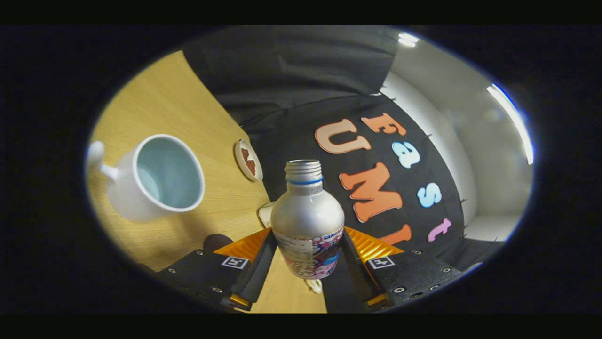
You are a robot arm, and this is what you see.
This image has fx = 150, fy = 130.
Prompt: How far off is the spot at pixel (304,231) from whoever took this picture? Roughly is fine.
Response: 105mm from the camera.

Prompt: distance from camera to the bottle at pixel (308,221)? Roughly is fine.
Response: 106mm.

Prompt: I want to know how far the spot at pixel (262,268) is from the camera. Roughly is fine.
Response: About 87mm.

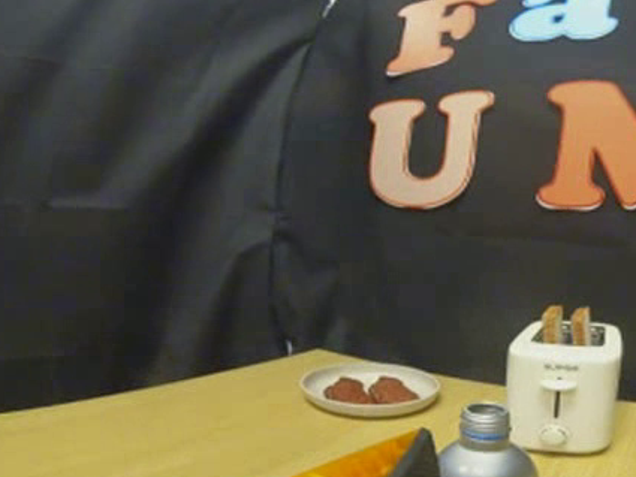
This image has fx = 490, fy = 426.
Prompt: How far off is the toaster at pixel (564,386) from whoever took this picture? Roughly is fine.
Response: 454mm from the camera.

Prompt: distance from camera to the spot at pixel (623,458)? Roughly is fine.
Response: 431mm.

Prompt: I want to know how far the spot at pixel (588,382) is from the camera. Roughly is fine.
Response: About 450mm.

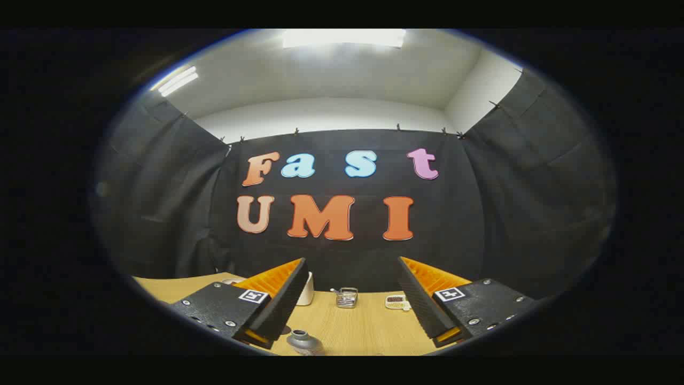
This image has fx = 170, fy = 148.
Prompt: How far off is the spot at pixel (448,290) from whoever took this picture? Roughly is fine.
Response: 69mm from the camera.

Prompt: distance from camera to the spot at pixel (445,285)? Roughly is fine.
Response: 83mm.

Prompt: I want to know how far the spot at pixel (458,289) is from the camera. Roughly is fine.
Response: About 67mm.

